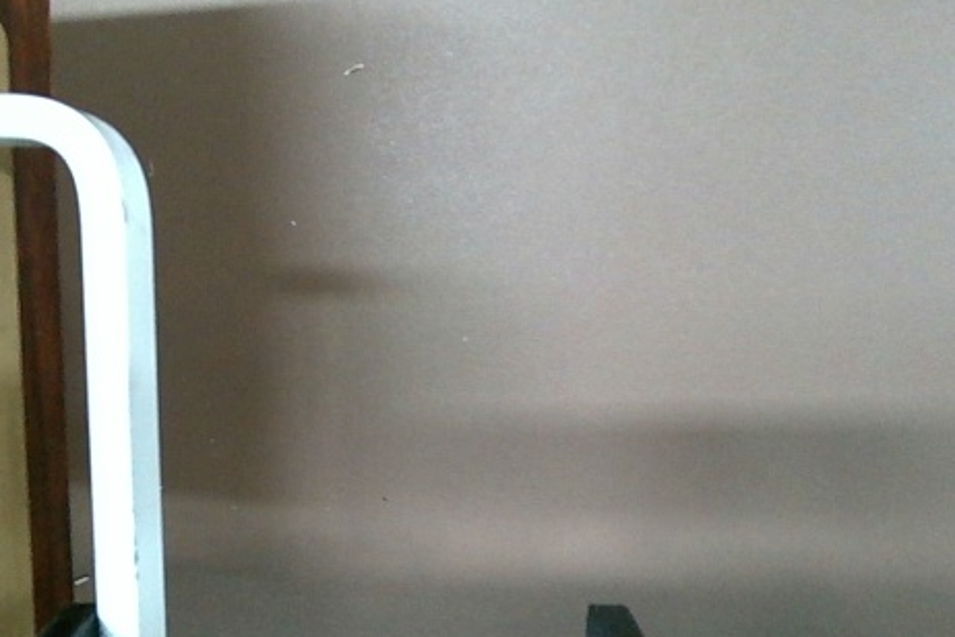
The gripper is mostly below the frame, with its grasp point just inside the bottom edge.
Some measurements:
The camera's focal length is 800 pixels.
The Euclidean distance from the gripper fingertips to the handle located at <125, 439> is 6.4 centimetres.
